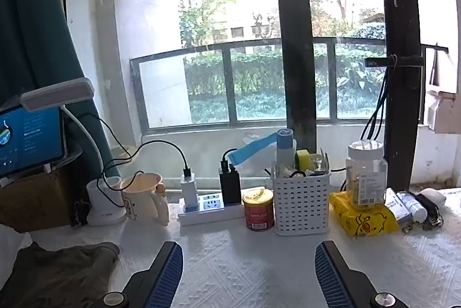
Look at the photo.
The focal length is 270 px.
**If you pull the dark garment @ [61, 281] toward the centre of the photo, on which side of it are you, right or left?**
right

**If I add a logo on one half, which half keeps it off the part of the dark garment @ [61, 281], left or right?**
right

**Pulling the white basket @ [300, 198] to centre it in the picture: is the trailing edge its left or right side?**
right

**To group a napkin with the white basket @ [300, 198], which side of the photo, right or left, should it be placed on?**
right

